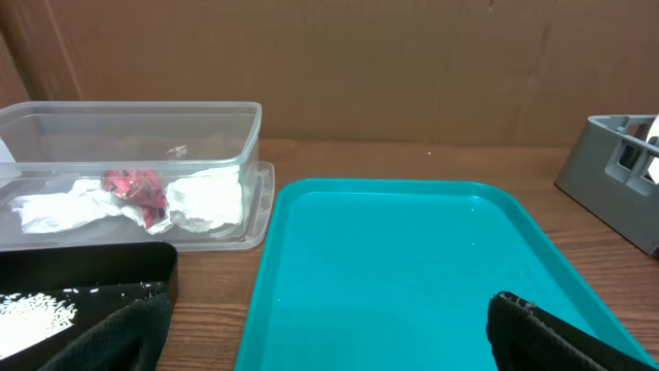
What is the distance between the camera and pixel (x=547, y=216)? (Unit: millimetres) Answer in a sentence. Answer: From the lens, pixel (x=547, y=216) is about 426 mm away.
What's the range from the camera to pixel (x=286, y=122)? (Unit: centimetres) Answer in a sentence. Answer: Along the camera's viewing axis, pixel (x=286, y=122) is 58.8 cm out.
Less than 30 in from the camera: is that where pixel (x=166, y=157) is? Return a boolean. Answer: true
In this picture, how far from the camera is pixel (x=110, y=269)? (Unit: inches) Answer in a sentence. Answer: The distance between the lens and pixel (x=110, y=269) is 11.8 in.
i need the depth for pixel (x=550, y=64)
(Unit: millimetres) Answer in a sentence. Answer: The z-distance from the camera to pixel (x=550, y=64) is 541 mm.
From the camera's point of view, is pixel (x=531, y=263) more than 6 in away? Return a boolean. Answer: true
